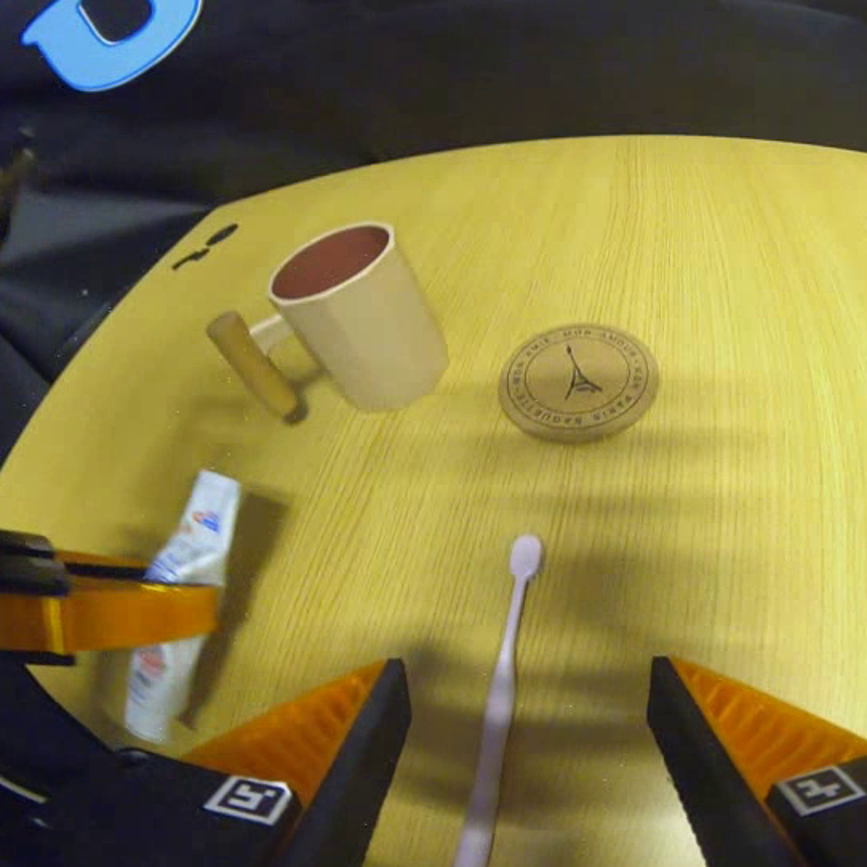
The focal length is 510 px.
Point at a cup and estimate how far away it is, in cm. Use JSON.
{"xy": [346, 291], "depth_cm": 23.4}
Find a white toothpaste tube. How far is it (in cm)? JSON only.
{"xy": [189, 563], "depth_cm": 19.9}
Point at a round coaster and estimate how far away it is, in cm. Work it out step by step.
Location: (581, 379)
Opposite edges: (501, 383), (658, 383)
Apparent size = 658 - 501 = 157 px
True size ~ 8.9 cm
Depth = focal length * true size / apparent size = 510 * 8.9 / 157 = 28.9 cm
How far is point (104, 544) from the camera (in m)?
0.306
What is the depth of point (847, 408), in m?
0.232
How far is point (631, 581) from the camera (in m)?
0.213
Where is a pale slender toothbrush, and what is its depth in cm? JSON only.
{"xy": [495, 739], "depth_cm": 18.1}
